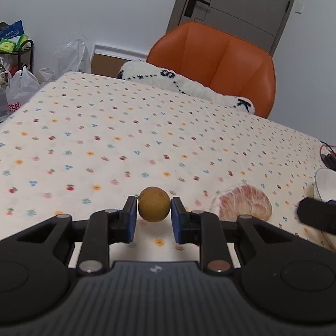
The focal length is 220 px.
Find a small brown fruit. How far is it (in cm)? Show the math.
Pixel: (153, 204)
Edge pixels: (154, 186), (154, 222)
Apparent size = 222 - 186 = 36 px
True size ≈ 2.5 cm
Distance from the camera = focal length · true size / apparent size = 220 · 2.5 / 36 = 15.3 cm
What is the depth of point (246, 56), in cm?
70.4
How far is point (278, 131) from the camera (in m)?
0.466
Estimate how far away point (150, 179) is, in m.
0.235
